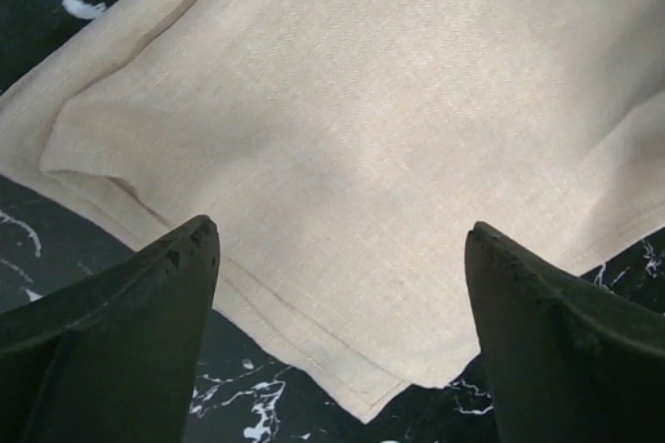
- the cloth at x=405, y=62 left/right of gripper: right
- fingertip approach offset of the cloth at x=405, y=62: 9.3 cm
